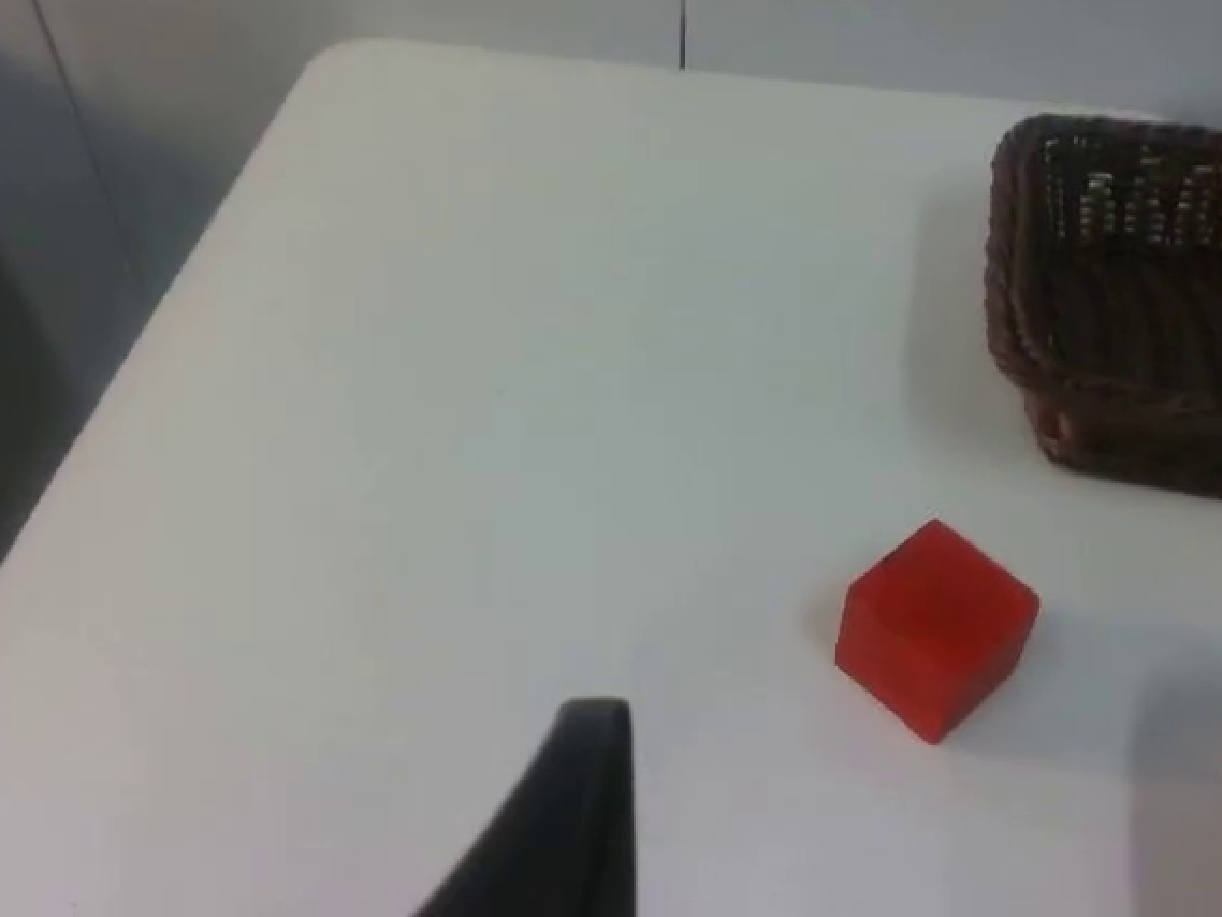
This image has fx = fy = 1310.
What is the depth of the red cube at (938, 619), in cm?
47.6
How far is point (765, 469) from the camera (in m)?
0.560
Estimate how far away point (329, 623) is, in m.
0.503
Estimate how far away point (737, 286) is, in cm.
64.1
